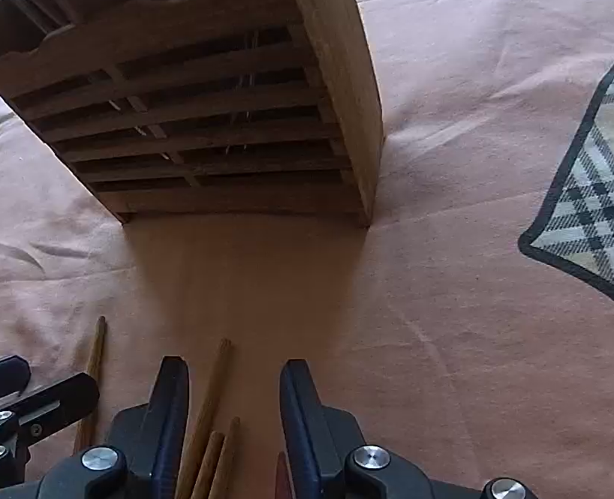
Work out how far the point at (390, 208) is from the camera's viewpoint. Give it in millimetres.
Approx. 179 mm
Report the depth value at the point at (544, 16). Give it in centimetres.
Approx. 21.7 cm
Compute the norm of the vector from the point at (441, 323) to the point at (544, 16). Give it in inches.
Approx. 7.7 in
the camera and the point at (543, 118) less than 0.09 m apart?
No
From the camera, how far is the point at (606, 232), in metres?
Approx. 0.143 m
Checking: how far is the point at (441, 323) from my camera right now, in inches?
Approx. 5.8 in
